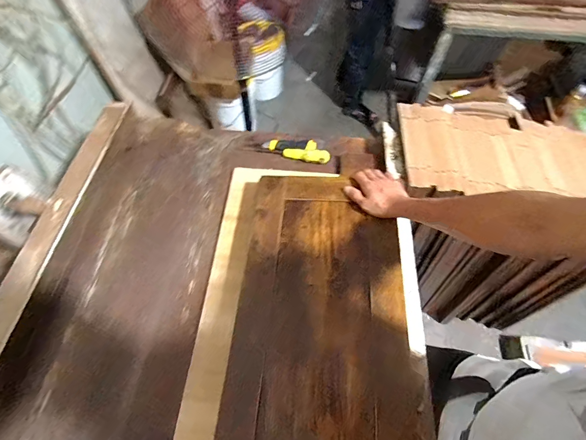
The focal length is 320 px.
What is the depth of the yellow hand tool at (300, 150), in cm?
86.3
